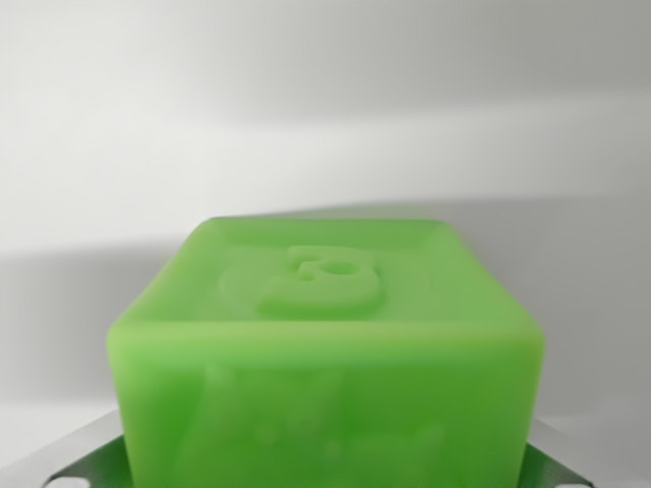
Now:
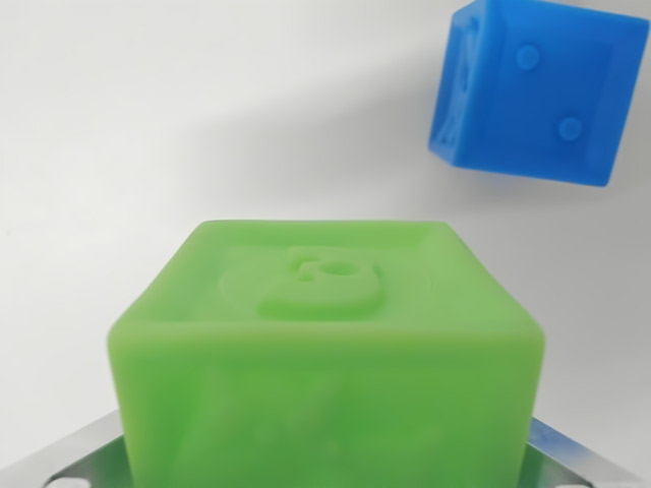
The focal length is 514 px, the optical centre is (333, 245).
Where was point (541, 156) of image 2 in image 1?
out of view
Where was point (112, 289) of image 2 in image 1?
[298, 155]
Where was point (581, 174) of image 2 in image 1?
out of view
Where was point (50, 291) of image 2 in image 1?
[159, 129]
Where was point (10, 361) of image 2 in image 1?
[26, 269]
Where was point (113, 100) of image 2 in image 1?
out of view
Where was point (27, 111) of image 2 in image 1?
out of view
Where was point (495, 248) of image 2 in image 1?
out of view
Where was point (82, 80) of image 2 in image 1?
out of view
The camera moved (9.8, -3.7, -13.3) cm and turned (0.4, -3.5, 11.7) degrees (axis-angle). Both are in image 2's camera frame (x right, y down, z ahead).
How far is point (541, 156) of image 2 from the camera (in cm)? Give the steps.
Match in image 1: out of view, so can't triangulate
Depth ≈ 17.3 cm
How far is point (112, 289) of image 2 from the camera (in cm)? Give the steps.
Match in image 1: (298, 155)
Lens distortion: small
Corrected for the turn = (298, 155) rotated by (-0.4, 3.5, -11.7) degrees = (312, 165)
Parallax in x = 312 - 112 = 200 px
Pixels from centre = 312 - 333 = -21 px
Depth = (focal length × move right - pixels from centre × move ahead) / parallax = (514 × 9.8 - (-21) × (-13.3)) / 200 = (5037.2 - 279.3) / 200 = 4757.9 / 200 = 23.8 cm
